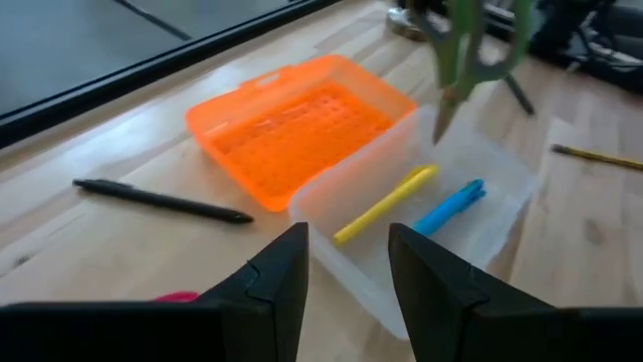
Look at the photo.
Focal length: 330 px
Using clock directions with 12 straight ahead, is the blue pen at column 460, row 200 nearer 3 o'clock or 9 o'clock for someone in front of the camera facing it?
9 o'clock
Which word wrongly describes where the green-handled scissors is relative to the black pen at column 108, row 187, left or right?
left
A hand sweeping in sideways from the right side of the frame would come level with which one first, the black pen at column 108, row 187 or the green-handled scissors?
the green-handled scissors
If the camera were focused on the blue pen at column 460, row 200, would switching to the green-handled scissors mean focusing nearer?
yes
